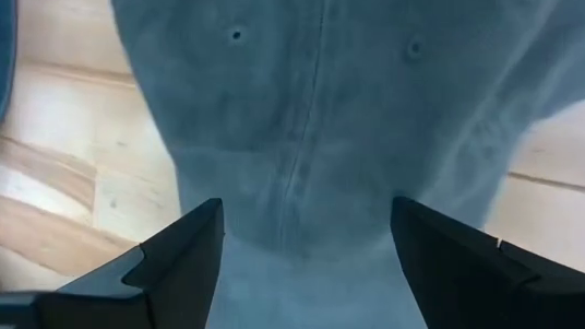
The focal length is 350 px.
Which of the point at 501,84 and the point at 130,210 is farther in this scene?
the point at 130,210

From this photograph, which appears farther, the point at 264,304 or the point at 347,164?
the point at 264,304

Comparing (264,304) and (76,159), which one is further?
(76,159)

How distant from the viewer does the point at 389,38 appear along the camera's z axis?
0.119 meters

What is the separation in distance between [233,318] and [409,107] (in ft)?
0.403

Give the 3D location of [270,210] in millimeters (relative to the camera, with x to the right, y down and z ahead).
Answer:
(-9, 18, 140)

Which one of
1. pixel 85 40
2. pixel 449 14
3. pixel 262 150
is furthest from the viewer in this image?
pixel 85 40

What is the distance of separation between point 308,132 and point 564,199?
117 mm

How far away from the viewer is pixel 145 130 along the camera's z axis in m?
0.211

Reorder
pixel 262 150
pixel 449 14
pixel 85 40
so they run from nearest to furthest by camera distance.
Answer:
pixel 449 14
pixel 262 150
pixel 85 40

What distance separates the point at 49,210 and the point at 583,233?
31.2cm

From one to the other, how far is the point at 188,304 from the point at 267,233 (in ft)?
0.230

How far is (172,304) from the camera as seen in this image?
0.218 feet

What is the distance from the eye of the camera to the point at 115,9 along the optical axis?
12.2cm

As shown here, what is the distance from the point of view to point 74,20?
214 mm

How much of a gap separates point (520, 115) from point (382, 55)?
56mm

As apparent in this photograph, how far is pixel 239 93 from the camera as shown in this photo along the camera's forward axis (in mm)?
131

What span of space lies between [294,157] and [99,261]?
0.598 ft

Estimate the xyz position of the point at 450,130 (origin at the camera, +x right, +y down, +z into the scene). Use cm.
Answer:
(5.4, -1.2, 12.3)

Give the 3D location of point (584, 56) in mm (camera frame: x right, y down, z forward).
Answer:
(104, -39, 127)

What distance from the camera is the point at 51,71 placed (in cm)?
22.6

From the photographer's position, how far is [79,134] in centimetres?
22.8

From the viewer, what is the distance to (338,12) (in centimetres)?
11.9
